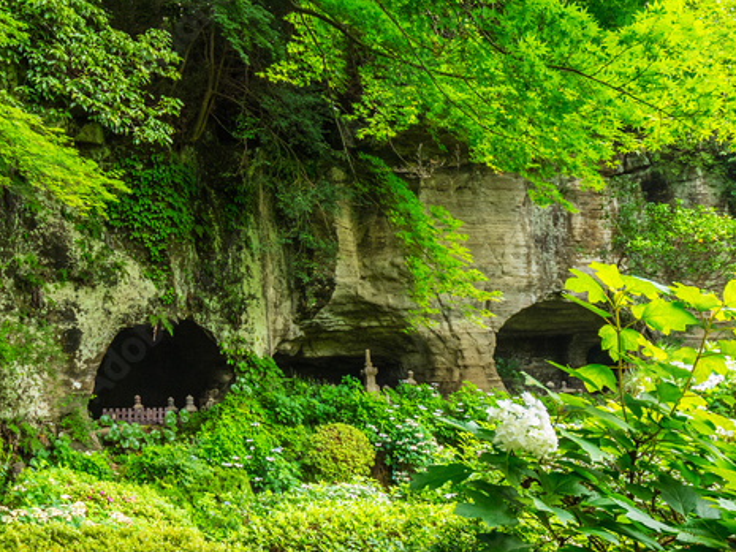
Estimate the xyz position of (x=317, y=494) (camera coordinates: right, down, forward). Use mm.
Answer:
(-477, 2009, 5747)

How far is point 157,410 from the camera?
8.60 meters

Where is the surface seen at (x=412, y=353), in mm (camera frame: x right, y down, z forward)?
(767, 1521, 12225)

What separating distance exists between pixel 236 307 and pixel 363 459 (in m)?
2.82

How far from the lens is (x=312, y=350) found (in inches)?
464

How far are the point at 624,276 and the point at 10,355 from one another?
6433 millimetres

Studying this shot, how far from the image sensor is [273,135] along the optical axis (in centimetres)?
956

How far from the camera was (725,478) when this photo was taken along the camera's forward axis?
125cm

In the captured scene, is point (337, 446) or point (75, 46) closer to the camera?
point (75, 46)

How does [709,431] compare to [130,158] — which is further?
[130,158]

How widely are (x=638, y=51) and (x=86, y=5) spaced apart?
14.5ft

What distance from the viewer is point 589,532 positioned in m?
1.36

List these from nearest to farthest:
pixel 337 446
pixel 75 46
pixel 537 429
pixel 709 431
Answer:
pixel 537 429, pixel 709 431, pixel 75 46, pixel 337 446

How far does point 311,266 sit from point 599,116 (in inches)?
268

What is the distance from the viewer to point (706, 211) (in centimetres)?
1288

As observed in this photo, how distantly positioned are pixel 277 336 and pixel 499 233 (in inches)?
180

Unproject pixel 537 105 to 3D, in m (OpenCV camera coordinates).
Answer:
(0.82, -0.81, 3.53)

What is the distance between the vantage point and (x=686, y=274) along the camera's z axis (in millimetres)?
12779

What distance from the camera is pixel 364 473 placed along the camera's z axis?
25.8ft

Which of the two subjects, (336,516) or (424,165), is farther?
(424,165)

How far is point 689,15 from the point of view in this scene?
5.43 meters

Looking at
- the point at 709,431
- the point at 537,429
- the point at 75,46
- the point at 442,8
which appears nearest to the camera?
the point at 537,429

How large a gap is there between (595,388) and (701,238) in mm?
11887
